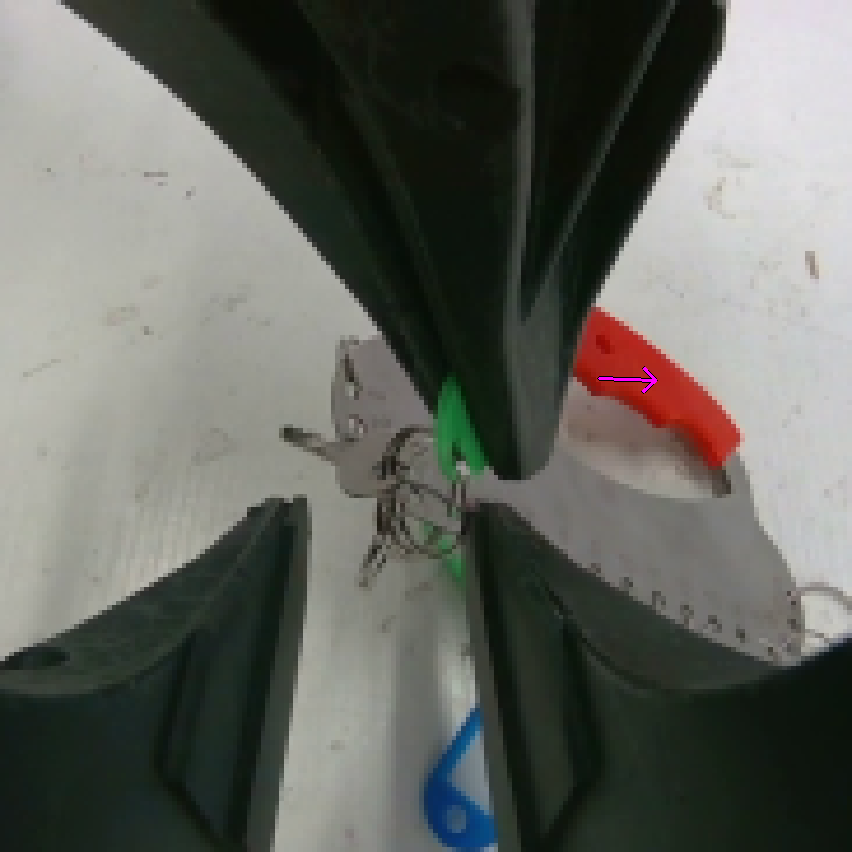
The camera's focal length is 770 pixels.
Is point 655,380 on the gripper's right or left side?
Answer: Right
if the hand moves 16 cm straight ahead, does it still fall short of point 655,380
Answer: No
